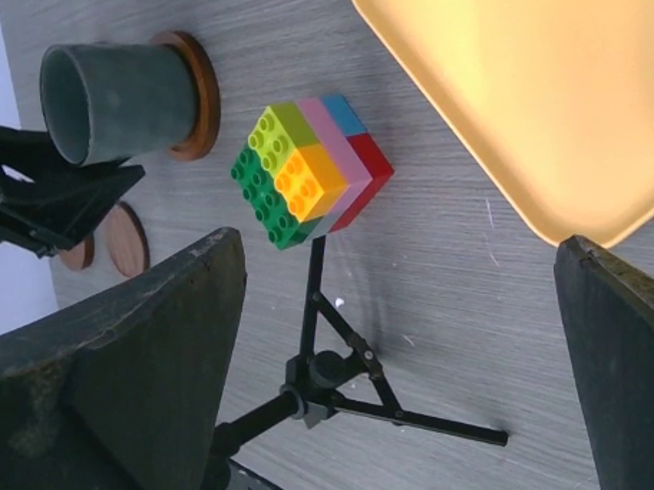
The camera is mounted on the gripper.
* **the coloured brick block at (x=309, y=171) span across:** 8.5 cm
* **the orange-brown coaster at (x=200, y=89) camera depth:** 48.6 cm
* **the coloured brick block at (x=309, y=171) distance to camera:** 34.6 cm
